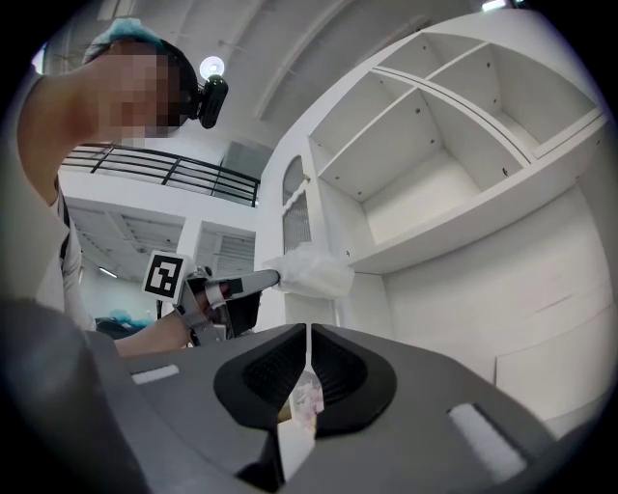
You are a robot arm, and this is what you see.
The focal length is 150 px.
point (210, 318) depth: 17.1 centimetres
measured distance point (224, 205) to point (243, 288): 236.1 centimetres
point (294, 284) observed depth: 20.8 centimetres
point (243, 260) / point (294, 284) distance: 361.2 centimetres
depth at point (224, 205): 206.6 centimetres
point (243, 260) distance from viewpoint: 343.7 centimetres
